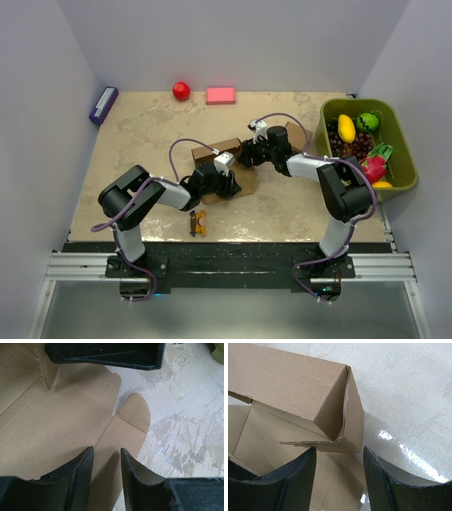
1. Is distance camera to the spot at column 416, row 412 smaller than 0.4 m? Write 1 for yes and 0 for no.
1
2. What's the depth to the long wall at column 284, row 384? A rough figure will do.
0.11 m
3. How far into the scene is the spot at column 296, row 467, counting from the camera? A rough figure will do.
0.09 m
4. Estimate the distance between the camera and the spot at column 393, row 449. A rough figure will do.
0.18 m
5. Distance, the long wall at column 284, row 384 to the spot at column 393, row 449? A rough figure will do.
0.14 m
6. 0.4 m: is the spot at column 395, row 402 farther than that from the camera? Write 1 for yes and 0 for no.
0
7. Tell me the distance from the viewpoint to the spot at column 328, row 476. A rough figure will do.
0.19 m
